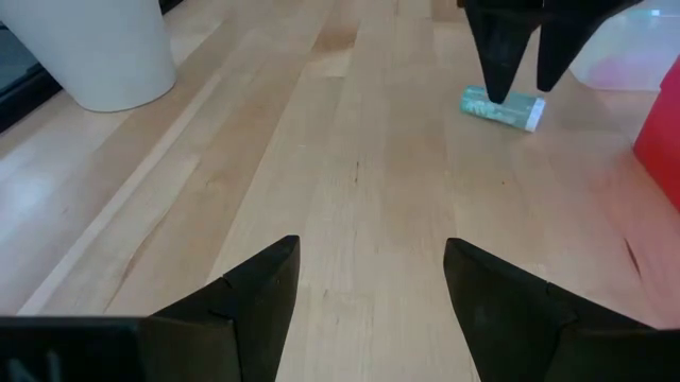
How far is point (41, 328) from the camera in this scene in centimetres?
3.5

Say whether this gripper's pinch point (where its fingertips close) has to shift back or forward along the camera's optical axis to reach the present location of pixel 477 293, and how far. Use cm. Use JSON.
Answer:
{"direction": "back", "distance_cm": 2.7}

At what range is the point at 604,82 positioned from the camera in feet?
1.043

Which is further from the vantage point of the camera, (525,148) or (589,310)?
(525,148)

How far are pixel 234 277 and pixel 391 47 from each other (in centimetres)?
38.7

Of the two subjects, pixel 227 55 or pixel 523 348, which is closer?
pixel 523 348

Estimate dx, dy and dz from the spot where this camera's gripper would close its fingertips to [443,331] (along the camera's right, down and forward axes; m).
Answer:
(0.040, 0.049, 0.060)

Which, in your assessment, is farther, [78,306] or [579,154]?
[579,154]

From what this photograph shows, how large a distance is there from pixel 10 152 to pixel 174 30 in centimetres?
26.2

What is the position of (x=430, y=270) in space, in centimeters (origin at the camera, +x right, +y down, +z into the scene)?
(4.9, 4.2, 19.4)

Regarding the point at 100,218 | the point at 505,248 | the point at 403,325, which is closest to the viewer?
the point at 403,325

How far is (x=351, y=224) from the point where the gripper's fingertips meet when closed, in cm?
10.9

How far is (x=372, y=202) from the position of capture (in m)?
0.232

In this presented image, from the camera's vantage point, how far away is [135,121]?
0.308m

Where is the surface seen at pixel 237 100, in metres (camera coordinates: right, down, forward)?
(-0.101, -0.090, 0.327)

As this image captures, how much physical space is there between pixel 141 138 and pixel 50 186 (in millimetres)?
73

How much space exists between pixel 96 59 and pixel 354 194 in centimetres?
24.4

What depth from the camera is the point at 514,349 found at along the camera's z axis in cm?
6.8

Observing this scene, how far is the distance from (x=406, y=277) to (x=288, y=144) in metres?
0.146

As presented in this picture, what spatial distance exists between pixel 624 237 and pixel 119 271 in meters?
0.301

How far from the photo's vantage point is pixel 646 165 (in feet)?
0.808

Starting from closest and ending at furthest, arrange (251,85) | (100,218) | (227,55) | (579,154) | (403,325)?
(403,325)
(100,218)
(579,154)
(251,85)
(227,55)

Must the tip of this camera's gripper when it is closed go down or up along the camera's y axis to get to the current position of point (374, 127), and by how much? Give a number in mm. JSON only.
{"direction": "up", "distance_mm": 76}

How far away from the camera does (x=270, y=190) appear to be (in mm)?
242

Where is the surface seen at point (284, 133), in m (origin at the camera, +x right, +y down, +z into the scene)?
(-0.050, -0.052, 0.289)

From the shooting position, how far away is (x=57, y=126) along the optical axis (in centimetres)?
30.5

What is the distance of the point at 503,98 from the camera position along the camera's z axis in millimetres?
259
